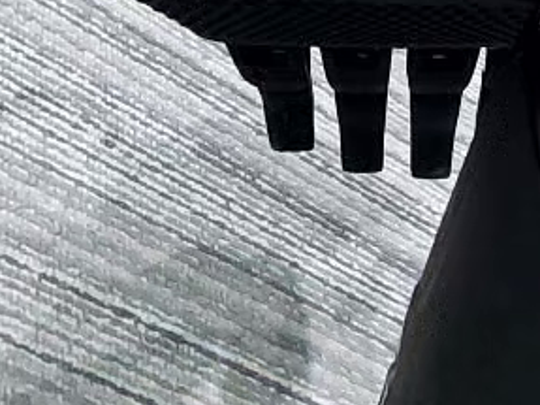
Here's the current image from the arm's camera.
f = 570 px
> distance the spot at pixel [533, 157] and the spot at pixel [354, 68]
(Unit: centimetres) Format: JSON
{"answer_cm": 9.3}
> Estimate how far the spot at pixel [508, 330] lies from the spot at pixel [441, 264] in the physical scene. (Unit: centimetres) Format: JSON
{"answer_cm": 1.1}
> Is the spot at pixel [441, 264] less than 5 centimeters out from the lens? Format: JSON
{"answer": false}
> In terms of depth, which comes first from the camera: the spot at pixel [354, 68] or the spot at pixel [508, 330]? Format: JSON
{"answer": "spot at pixel [508, 330]"}
